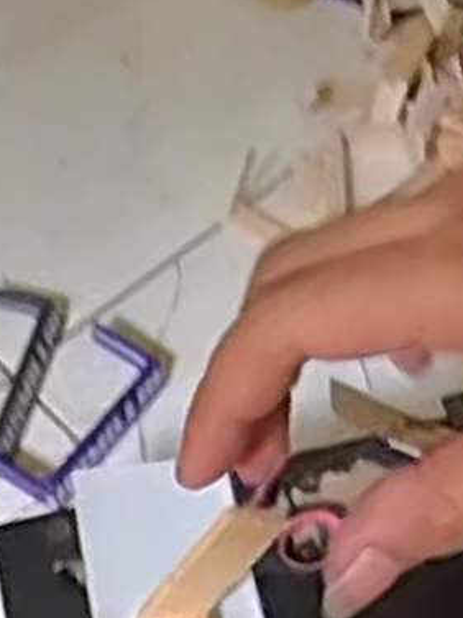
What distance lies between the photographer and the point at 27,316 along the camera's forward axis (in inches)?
29.46

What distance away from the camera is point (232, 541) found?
29.6 centimetres

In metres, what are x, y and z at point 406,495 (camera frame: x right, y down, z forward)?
(0.036, 0.039, 0.262)

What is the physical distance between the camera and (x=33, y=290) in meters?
0.758

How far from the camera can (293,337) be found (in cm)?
24.9

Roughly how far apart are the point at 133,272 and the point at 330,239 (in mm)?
501

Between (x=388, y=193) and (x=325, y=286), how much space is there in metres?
0.571

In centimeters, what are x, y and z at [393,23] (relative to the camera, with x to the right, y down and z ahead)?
(11.4, -20.2, 86.9)

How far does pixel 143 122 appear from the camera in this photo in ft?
2.765

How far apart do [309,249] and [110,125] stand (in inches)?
23.15

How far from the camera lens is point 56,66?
880 millimetres

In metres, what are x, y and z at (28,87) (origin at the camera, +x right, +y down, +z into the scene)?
(-0.145, -0.158, 0.865)

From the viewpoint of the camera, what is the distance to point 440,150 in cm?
80.0

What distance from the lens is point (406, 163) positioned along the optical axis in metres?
0.818

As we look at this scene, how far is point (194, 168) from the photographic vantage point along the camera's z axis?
0.816 metres
